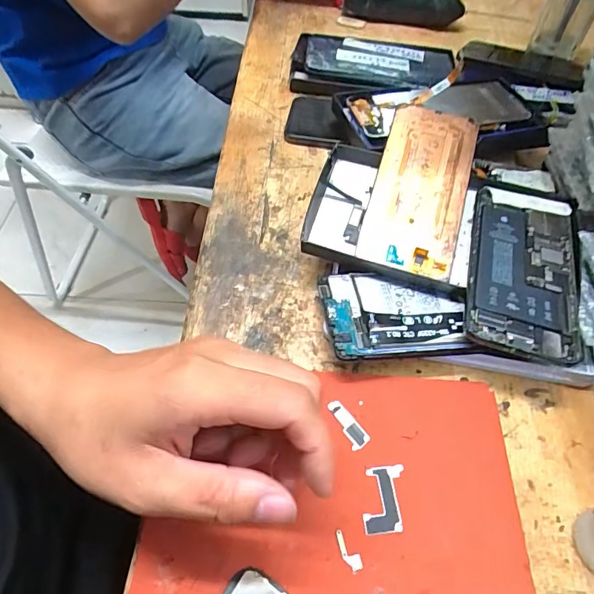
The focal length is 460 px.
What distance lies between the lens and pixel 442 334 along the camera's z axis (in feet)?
0.968

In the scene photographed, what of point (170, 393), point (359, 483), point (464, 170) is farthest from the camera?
point (464, 170)

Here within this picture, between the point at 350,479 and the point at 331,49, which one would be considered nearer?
the point at 350,479

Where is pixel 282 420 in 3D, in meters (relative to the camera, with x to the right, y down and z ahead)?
(-0.006, 0.052, 0.191)

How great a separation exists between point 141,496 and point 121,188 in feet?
2.407

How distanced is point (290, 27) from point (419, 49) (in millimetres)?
154

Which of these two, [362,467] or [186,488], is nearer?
[186,488]

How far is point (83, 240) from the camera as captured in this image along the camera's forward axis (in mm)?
1243

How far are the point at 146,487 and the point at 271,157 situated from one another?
316 mm

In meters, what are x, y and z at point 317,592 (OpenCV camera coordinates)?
(0.010, 0.149, 0.230)

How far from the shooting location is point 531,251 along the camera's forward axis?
0.317 meters

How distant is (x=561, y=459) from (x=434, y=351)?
9.7cm

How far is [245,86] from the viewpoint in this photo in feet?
1.591

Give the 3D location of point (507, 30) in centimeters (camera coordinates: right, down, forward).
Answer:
(24.5, -31.0, 53.1)

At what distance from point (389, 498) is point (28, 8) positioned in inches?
25.66

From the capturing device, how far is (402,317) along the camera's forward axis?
0.985ft

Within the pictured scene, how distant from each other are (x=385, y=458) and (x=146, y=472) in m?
0.140

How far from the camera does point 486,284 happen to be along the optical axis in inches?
11.76

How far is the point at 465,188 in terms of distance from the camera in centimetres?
34.2

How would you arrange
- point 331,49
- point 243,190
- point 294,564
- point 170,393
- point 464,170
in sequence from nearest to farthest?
point 170,393, point 294,564, point 464,170, point 243,190, point 331,49

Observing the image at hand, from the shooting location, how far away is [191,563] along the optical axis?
23.4 cm

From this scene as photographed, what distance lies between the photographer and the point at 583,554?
24.5 centimetres

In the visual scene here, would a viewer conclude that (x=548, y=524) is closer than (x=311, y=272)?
Yes
